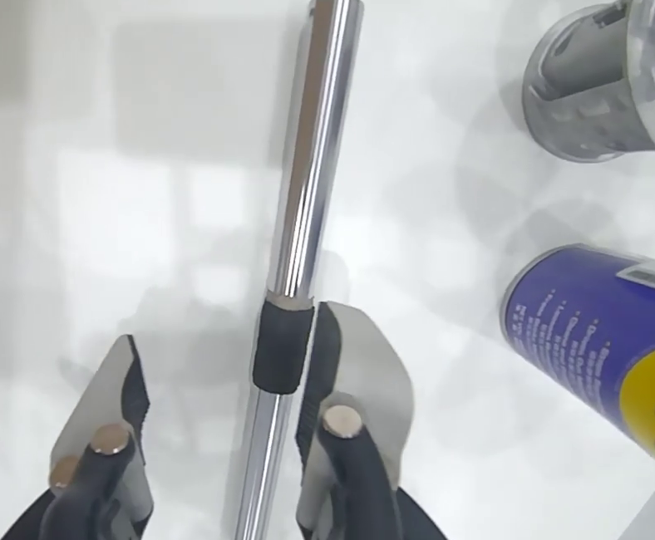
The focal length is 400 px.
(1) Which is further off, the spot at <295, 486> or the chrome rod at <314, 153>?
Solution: the spot at <295, 486>
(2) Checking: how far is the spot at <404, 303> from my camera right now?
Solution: 16.1 centimeters
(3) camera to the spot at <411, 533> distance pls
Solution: 7.3 centimeters
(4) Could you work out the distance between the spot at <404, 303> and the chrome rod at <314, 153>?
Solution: 6.6 centimeters
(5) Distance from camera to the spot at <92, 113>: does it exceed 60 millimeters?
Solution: yes
